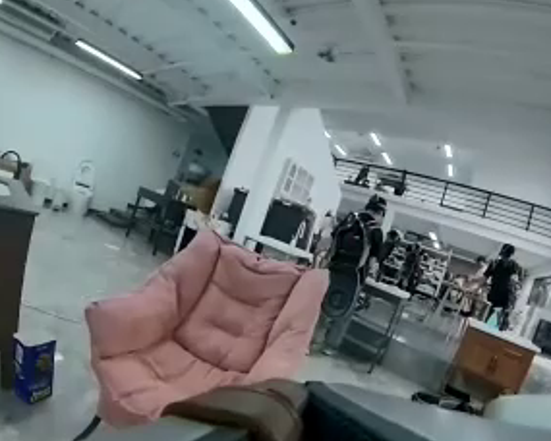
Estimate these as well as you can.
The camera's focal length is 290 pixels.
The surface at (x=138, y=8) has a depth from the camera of 2.9 metres.
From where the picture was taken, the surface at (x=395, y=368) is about 2.4 metres away.
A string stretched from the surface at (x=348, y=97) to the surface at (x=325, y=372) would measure 3.0 metres.
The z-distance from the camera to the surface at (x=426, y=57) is 2.3 metres.
